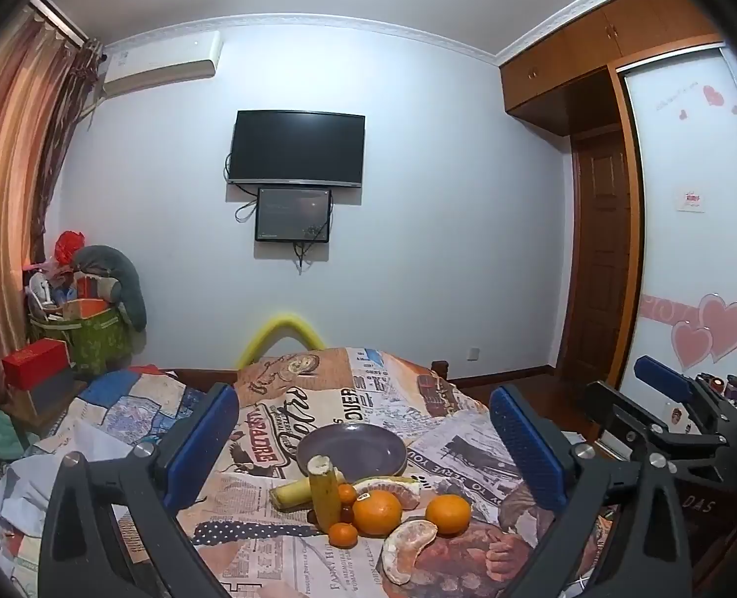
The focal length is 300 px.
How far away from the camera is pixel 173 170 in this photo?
135.1 centimetres

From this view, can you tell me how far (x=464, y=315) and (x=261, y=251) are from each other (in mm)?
1332

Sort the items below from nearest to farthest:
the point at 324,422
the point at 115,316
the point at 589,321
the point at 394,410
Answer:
the point at 324,422
the point at 394,410
the point at 115,316
the point at 589,321

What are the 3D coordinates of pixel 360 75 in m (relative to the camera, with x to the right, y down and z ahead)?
(-0.046, -1.383, 1.503)

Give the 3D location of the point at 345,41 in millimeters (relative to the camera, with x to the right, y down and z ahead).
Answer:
(-146, -1675, 1426)

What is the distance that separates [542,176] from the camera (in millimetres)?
1926

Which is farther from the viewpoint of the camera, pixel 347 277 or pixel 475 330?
pixel 475 330

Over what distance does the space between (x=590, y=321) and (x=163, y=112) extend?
323.0 centimetres

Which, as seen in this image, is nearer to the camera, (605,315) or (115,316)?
(115,316)

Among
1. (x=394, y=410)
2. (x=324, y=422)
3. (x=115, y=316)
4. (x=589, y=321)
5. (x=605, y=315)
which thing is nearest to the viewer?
(x=324, y=422)

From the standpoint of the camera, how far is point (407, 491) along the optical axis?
1.219ft

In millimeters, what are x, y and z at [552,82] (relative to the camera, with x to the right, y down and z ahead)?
(1121, -1312, 1220)

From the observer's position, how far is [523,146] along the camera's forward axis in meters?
1.84

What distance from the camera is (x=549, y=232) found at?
2020mm

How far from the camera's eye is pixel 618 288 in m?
1.57

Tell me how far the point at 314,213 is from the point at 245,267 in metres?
0.48

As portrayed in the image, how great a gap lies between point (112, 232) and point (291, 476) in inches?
70.80

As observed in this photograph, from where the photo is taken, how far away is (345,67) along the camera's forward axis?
57.82 inches

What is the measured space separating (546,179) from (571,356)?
141.0 cm

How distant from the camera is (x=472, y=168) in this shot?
1775mm

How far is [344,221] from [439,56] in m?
1.42

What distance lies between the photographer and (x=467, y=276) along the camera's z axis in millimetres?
1895

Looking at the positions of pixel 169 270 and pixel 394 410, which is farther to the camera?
pixel 169 270
